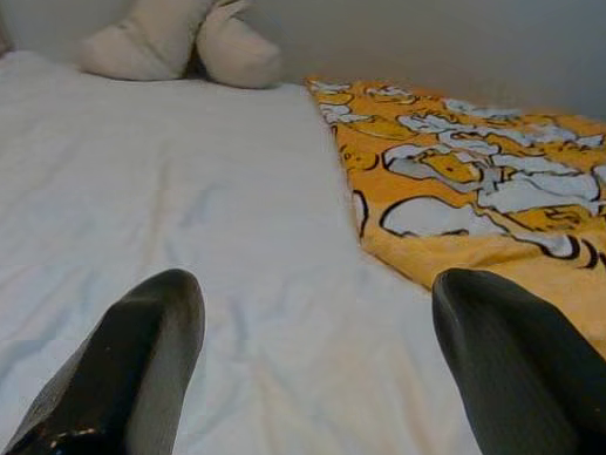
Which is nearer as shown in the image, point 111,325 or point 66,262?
point 111,325

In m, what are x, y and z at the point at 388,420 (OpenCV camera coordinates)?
(0.050, 0.113, 0.278)

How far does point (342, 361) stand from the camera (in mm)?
315

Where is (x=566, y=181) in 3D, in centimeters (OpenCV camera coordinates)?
(38.4, -6.7, 71.4)

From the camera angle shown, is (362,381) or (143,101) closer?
(362,381)

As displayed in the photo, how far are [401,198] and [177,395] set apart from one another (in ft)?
1.665

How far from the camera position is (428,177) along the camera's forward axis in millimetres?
643

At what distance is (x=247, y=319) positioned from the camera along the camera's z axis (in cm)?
33.9

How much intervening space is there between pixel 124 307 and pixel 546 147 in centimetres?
97.8

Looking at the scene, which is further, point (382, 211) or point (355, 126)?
point (355, 126)

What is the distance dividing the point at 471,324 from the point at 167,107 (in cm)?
85.5

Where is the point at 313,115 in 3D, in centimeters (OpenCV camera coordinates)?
(1.9, -21.5, 92.8)

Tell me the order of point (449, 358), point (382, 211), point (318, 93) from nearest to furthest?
point (449, 358)
point (382, 211)
point (318, 93)

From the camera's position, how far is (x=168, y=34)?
109.1 cm

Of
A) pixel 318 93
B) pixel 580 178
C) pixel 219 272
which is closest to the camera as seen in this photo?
pixel 219 272

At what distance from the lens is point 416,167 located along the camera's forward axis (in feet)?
2.224

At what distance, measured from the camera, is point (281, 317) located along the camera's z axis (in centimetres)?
34.8

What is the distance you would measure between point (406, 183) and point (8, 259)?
17.69 inches

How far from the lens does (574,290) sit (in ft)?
1.263

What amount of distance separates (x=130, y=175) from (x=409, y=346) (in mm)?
389

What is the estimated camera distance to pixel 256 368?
29.6 centimetres

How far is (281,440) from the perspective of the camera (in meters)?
0.256

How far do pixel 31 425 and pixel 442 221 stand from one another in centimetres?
50.0
